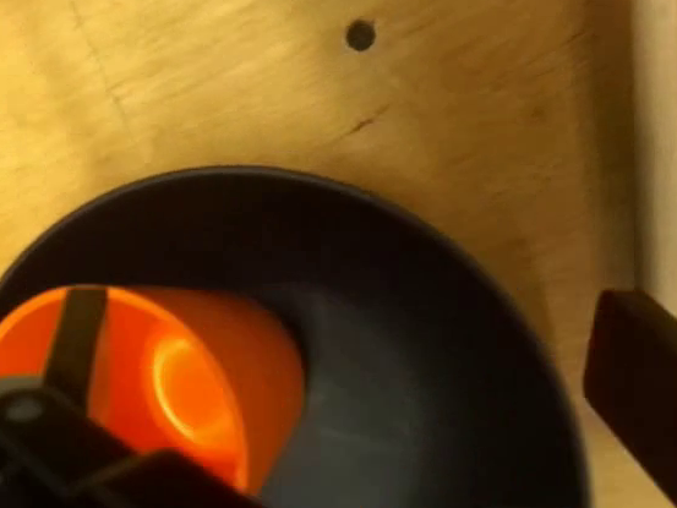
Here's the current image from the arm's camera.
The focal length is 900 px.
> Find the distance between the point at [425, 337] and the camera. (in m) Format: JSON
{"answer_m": 0.269}
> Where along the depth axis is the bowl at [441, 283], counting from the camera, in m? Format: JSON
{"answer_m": 0.238}
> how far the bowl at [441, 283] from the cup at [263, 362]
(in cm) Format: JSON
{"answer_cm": 5.3}
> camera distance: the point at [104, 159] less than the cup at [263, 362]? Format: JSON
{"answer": false}
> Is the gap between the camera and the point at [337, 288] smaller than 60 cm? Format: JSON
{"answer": true}
